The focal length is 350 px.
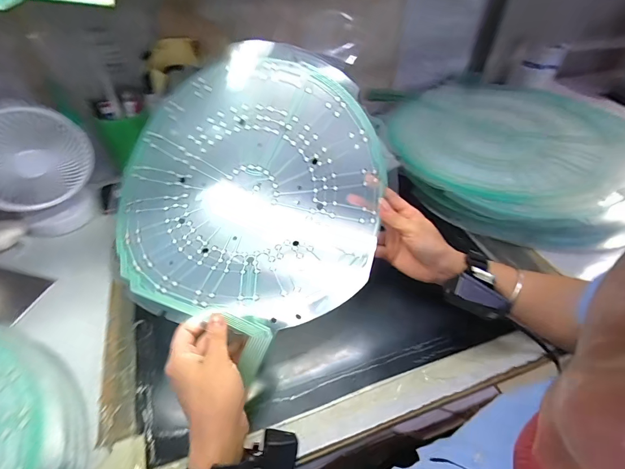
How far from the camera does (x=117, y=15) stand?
539mm

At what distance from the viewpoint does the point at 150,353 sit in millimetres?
407

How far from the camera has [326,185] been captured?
0.445 metres

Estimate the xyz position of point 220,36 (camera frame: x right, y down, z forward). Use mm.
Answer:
(-167, -360, 629)

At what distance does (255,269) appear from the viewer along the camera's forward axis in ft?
1.332

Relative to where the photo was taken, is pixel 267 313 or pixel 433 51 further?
pixel 433 51

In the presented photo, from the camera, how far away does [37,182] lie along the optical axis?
48.6 cm

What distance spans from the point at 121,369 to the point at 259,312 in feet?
0.573

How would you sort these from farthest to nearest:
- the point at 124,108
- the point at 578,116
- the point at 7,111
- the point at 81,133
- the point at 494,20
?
the point at 494,20 → the point at 578,116 → the point at 124,108 → the point at 81,133 → the point at 7,111

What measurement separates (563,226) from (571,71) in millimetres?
691

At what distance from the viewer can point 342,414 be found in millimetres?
365

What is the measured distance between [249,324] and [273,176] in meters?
0.196

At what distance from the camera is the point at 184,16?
0.598 metres

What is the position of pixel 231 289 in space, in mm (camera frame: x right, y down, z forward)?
(-91, 61, 386)

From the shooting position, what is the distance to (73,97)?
0.594 m

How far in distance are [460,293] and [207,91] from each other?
1.330 feet

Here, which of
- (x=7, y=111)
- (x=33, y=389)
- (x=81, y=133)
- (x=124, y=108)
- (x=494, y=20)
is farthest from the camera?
(x=494, y=20)

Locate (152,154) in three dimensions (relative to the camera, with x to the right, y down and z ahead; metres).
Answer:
(-0.220, -0.110, 0.474)

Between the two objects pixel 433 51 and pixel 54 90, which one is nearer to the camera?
pixel 54 90

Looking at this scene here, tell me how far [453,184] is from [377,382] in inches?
12.30

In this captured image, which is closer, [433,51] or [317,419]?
[317,419]

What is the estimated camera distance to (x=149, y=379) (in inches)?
15.18

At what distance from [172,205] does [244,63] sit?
20.7cm
